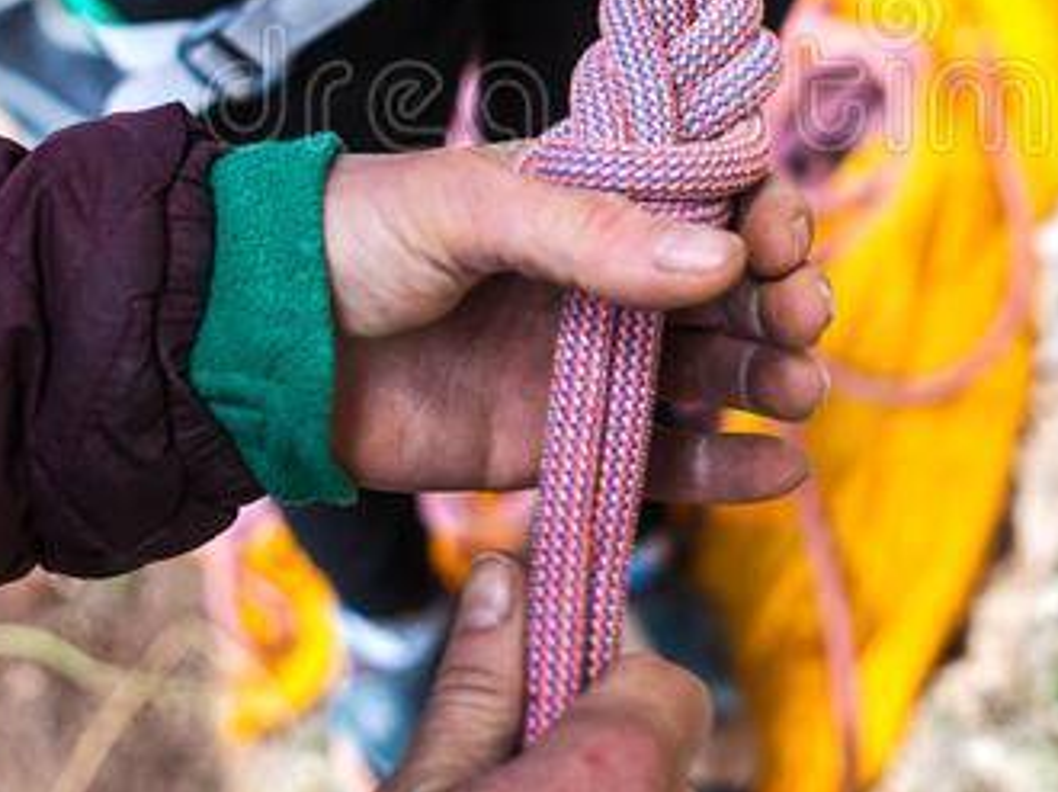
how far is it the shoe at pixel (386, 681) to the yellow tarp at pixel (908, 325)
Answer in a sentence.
The distance separating the shoe at pixel (386, 681) and the yellow tarp at pixel (908, 325) is roughly 0.56 m.
